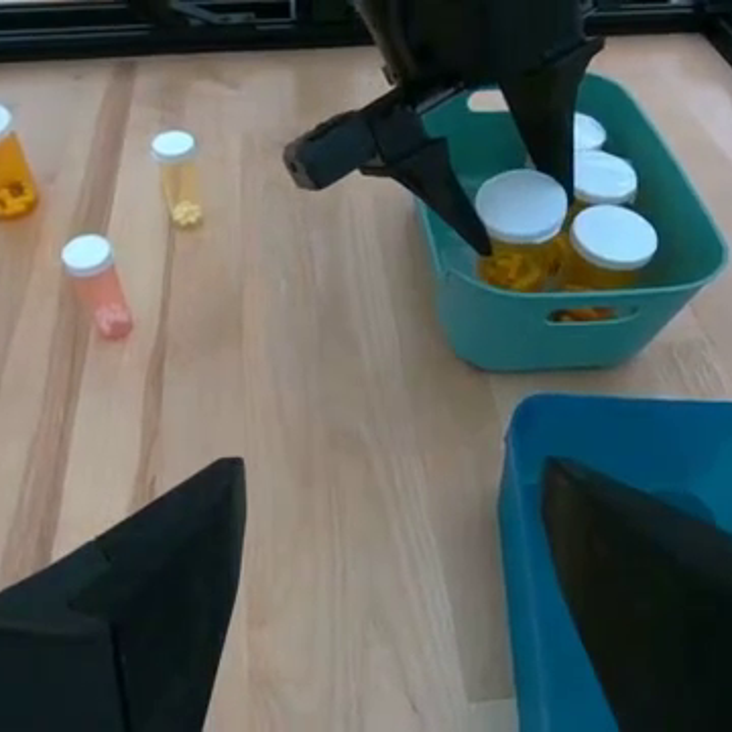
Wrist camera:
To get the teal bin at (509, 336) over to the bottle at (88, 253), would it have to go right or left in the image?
left

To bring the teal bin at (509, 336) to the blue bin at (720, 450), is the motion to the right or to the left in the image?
right

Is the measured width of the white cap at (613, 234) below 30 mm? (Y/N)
N

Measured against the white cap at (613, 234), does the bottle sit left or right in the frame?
left

